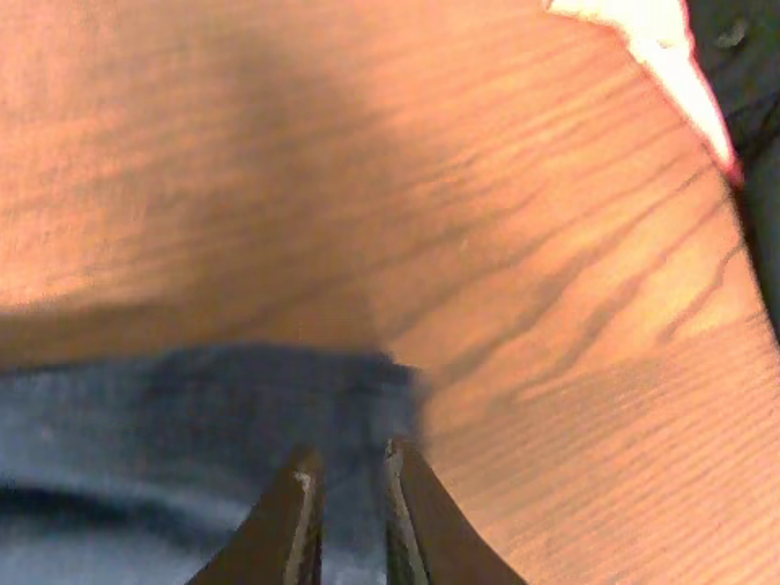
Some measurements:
How far ahead, along the approach direction, is the navy cloth @ (x=78, y=473) from the gripper fingers? Answer in a sentence. To be level with the navy cloth @ (x=78, y=473), the gripper must still advance 0.046 m.
Which way, and how far, should the hand shift sideways to be centered on the navy cloth @ (x=78, y=473)? Answer in a sentence. Relative to the jaws, the side-to-side position of the navy cloth @ (x=78, y=473) is 0.080 m to the left.
